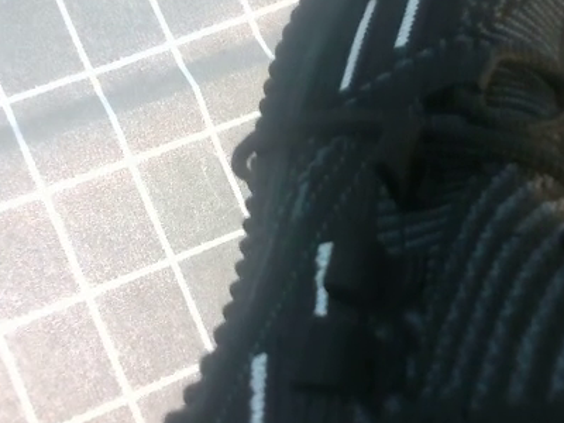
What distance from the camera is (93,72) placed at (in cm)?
38.8

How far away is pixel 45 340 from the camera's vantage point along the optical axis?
0.363m

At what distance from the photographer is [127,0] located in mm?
397

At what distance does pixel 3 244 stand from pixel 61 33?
9.8cm

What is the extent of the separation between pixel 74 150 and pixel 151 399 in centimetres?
11.4

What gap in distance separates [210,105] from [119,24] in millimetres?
55

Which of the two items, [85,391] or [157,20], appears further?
[157,20]

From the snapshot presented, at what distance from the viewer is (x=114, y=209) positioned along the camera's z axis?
37.8 centimetres

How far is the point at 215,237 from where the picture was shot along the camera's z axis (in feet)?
1.255

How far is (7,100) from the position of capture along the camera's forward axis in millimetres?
379

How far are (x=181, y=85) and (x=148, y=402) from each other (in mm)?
143

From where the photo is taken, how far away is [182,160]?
0.387m

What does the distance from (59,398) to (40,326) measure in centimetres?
3.1

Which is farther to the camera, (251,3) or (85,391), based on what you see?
(251,3)

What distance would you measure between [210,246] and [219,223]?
0.036ft

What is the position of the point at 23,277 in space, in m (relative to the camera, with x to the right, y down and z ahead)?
(-0.110, 0.028, 0.366)

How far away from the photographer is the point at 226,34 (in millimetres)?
401

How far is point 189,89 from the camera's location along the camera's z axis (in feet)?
1.289

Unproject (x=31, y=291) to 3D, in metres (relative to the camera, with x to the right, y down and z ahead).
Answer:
(-0.106, 0.034, 0.366)

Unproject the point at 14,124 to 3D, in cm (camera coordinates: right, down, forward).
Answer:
(-11.6, -3.8, 37.8)
